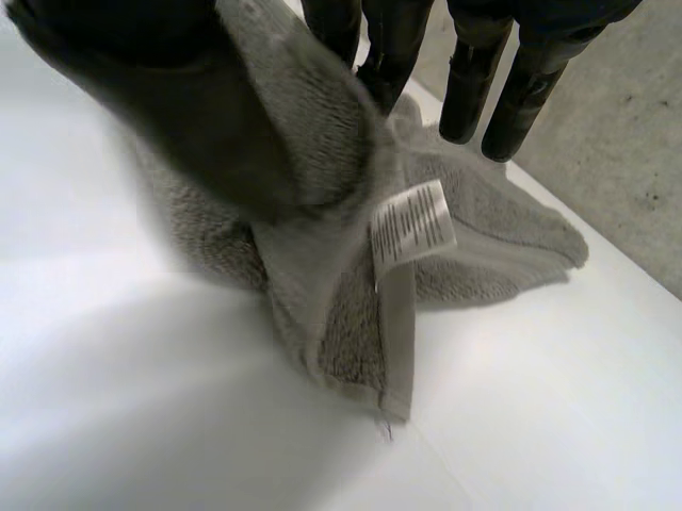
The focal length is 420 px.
1. Compute the depth difference, the spot at pixel column 613, row 51 minus the spot at pixel column 667, row 343. Answer in inches.
Something like 5.2 inches.
